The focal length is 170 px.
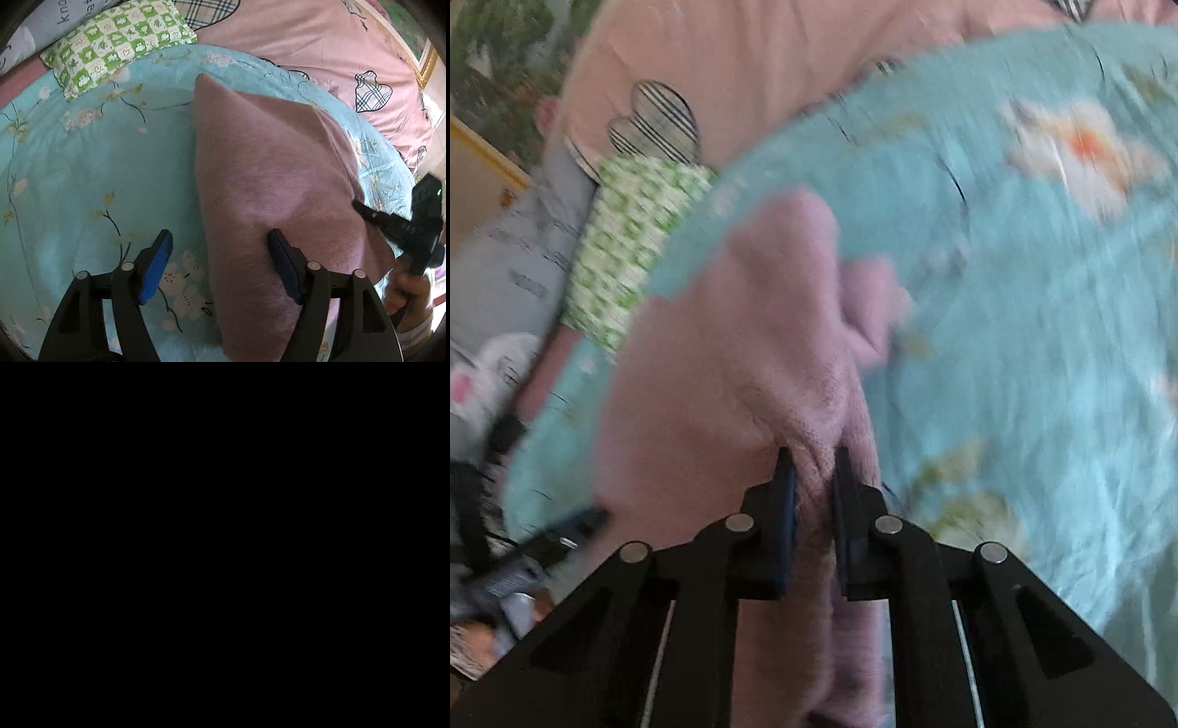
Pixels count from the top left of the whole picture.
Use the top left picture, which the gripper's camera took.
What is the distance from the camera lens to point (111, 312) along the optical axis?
89mm

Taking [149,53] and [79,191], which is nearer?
[79,191]

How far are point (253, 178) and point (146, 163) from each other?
11.4 cm

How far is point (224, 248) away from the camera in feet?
0.35

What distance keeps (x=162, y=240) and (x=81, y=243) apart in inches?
3.56

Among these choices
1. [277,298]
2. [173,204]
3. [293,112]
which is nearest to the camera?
[277,298]

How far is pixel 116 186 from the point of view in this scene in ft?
0.49

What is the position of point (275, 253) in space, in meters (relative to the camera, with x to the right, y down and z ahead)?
(0.033, 0.040, 0.094)

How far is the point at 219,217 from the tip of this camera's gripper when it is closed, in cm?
1.9

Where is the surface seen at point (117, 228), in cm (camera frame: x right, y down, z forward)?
(-9.0, 3.7, 12.9)

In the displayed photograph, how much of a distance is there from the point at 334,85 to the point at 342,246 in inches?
19.84

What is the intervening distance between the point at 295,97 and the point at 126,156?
0.37m

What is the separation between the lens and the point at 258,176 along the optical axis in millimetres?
128

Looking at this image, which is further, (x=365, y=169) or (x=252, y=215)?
(x=365, y=169)

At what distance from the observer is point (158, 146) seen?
0.622ft

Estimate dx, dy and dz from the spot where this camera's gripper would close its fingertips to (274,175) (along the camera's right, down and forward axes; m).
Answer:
(0.043, -0.043, 0.001)

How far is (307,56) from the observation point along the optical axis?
347 millimetres

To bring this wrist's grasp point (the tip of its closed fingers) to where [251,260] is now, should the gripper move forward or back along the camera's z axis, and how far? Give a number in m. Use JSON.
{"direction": "back", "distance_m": 0.035}

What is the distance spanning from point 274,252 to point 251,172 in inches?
2.40

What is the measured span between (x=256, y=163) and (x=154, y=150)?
4.66 inches

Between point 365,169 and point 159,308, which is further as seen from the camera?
point 365,169

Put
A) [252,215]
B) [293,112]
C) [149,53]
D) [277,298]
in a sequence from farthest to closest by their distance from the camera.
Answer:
[149,53] > [293,112] > [252,215] > [277,298]

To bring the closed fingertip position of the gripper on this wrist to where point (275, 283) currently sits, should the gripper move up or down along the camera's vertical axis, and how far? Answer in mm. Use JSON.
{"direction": "down", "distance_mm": 22}

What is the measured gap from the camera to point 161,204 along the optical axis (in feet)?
0.51

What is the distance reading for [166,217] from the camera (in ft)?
0.49

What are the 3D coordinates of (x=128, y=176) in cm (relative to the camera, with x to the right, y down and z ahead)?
(-9.4, -1.0, 15.9)

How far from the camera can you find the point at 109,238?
12.3 cm
